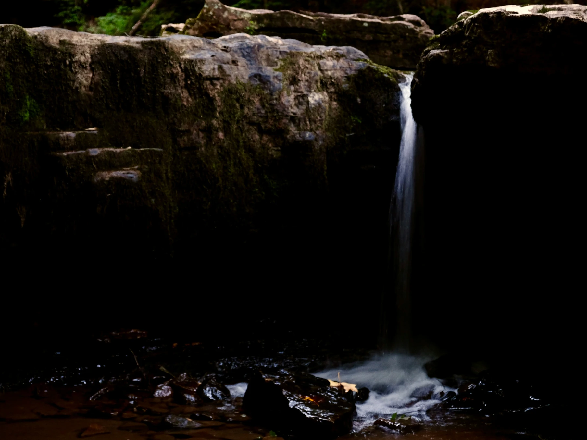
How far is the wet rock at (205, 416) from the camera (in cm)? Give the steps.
Edge pixels: (190, 416), (220, 417)
Actual span ≈ 21.4 cm
Span in pixels = √((220 − 190)² + (417 − 416)²) = 30 px
Focal length ≈ 560 px
Depth = focal length × actual span ÷ span in pixels = 560 × 21.4 ÷ 30 = 399.5 cm
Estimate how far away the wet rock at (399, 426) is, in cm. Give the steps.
Edge pixels: (373, 425), (421, 424)
Actual span ≈ 33.4 cm
Span in pixels = √((421 − 373)² + (425 − 424)²) = 48 px
Depth = focal length × actual span ÷ span in pixels = 560 × 33.4 ÷ 48 = 389.7 cm
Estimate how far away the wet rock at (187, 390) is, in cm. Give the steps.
Edge pixels: (185, 373), (185, 404)
Actual span ≈ 24.7 cm
Span in pixels = 404 − 373 = 31 px
Depth = focal length × actual span ÷ span in pixels = 560 × 24.7 ÷ 31 = 446.2 cm
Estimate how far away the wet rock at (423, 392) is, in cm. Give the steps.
Edge pixels: (410, 394), (434, 390)
Actual span ≈ 20.4 cm
Span in pixels = √((434 − 410)² + (394 − 390)²) = 24 px
Depth = focal length × actual span ÷ span in pixels = 560 × 20.4 ÷ 24 = 476.0 cm
